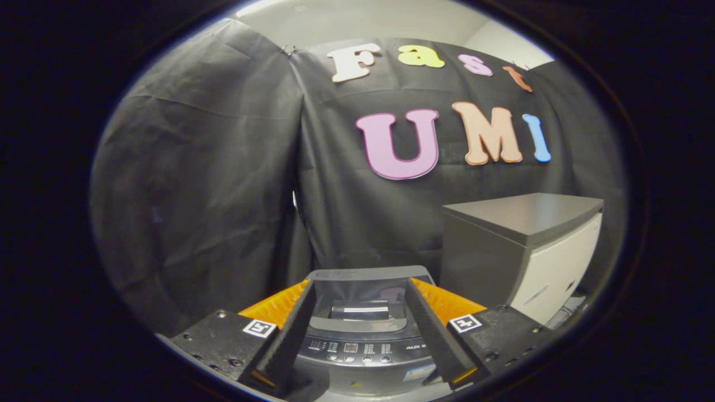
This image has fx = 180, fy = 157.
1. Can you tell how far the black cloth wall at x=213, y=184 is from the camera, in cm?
30.9 centimeters
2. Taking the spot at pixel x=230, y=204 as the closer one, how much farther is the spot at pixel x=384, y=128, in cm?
23.9 centimeters
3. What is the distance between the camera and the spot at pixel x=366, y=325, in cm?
31.6 centimeters
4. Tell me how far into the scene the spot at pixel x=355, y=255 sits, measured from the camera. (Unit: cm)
70.3 centimeters
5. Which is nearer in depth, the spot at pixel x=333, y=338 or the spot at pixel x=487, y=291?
the spot at pixel x=487, y=291
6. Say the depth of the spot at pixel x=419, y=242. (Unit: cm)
64.9 centimeters
